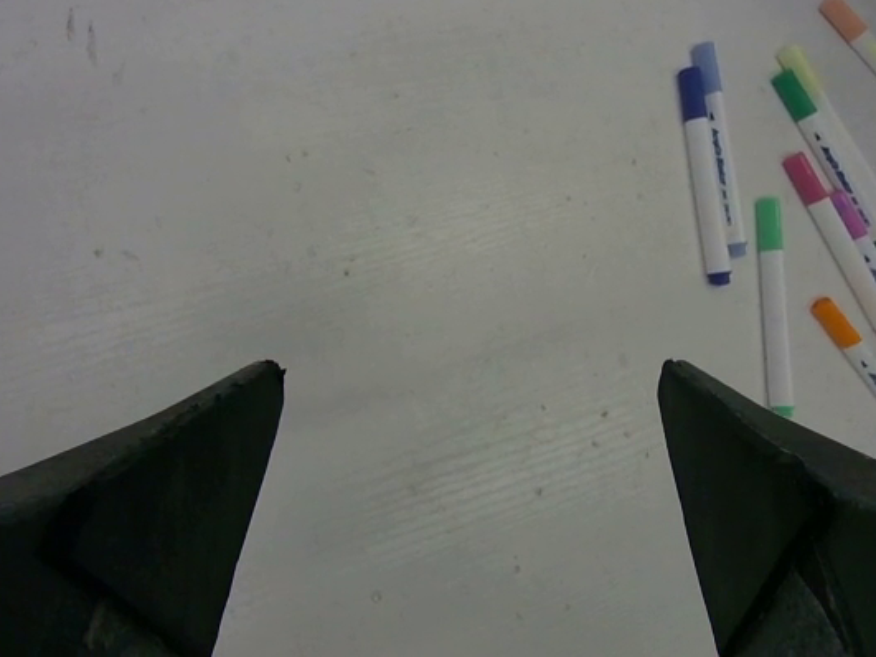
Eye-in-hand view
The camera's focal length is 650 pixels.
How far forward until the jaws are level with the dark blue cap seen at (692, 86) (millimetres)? 232 millimetres
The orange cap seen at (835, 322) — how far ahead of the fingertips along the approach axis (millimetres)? 139 millimetres
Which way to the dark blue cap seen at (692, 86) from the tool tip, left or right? right
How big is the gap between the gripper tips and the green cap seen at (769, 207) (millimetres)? 271 millimetres
